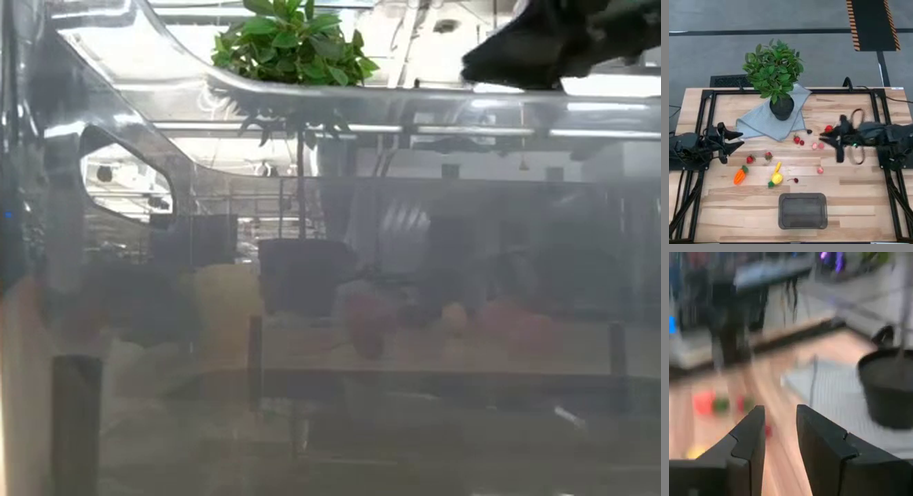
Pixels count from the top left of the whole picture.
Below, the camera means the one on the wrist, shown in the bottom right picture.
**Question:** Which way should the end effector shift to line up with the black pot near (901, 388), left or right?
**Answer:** Right.

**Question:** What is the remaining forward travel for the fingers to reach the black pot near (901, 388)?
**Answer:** About 174 millimeters.

